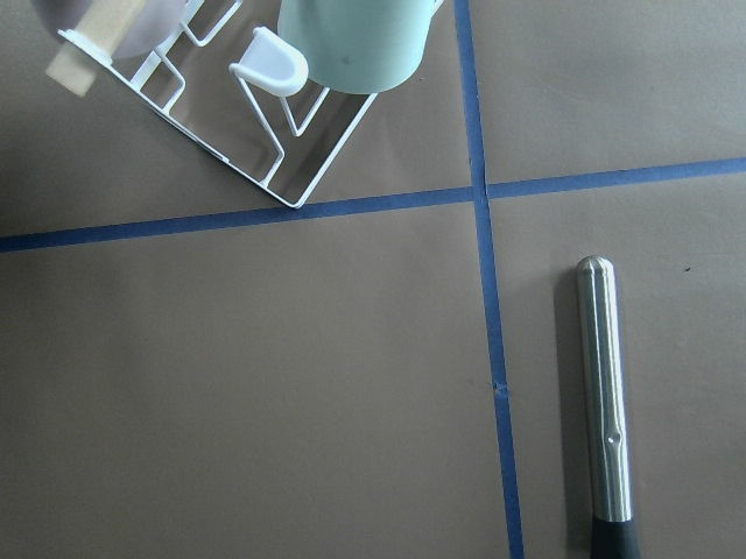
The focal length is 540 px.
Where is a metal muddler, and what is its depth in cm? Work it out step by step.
Pixel: (614, 535)
Endpoints: (586, 408), (623, 407)
Apparent span = √((623 - 586)² + (408 - 407)²) = 37 px
Actual span ≈ 2.3 cm
Distance = focal length × actual span / apparent span = 540 × 2.3 / 37 = 33.6 cm
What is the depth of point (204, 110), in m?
0.352
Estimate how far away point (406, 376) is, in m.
0.364
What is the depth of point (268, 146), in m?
0.354
